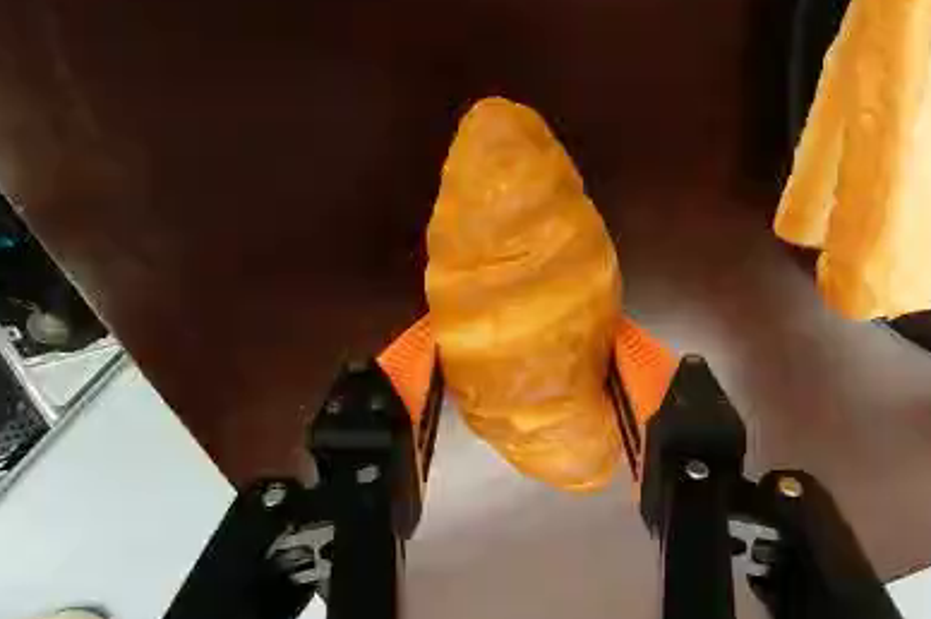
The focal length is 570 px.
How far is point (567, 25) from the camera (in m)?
0.171
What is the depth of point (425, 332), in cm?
17.9
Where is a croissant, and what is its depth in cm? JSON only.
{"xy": [524, 291], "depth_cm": 16.2}
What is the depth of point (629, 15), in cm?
17.2
